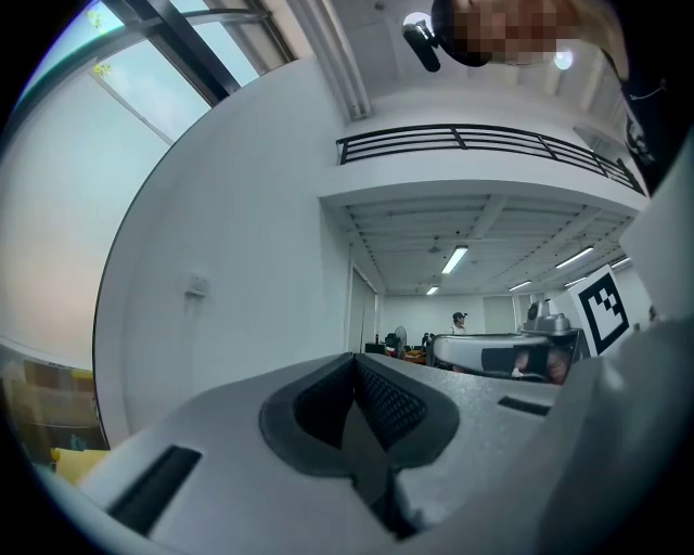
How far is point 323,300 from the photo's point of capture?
1.654 metres

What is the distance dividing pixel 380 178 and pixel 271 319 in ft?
5.000

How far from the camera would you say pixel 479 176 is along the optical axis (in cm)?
108.5

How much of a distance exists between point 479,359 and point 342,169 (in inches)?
77.60

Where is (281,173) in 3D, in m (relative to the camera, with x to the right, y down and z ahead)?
(-0.479, -0.749, 1.030)

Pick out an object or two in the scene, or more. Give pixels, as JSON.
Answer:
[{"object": "person", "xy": [458, 322]}]

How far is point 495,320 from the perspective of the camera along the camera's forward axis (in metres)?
4.392

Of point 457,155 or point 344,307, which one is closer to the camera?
point 457,155

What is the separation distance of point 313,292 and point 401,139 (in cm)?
220.8

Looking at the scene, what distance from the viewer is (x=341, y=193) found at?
4.967 ft

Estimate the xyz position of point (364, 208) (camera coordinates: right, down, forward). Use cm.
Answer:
(23.9, -90.0, 206.5)

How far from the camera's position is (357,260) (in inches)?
118.01

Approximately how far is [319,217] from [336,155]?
121.5 cm

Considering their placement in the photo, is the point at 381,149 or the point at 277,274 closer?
the point at 277,274

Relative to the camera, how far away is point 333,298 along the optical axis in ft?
6.256

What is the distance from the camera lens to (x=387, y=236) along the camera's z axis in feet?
8.675

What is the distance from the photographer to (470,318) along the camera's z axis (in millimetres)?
4655
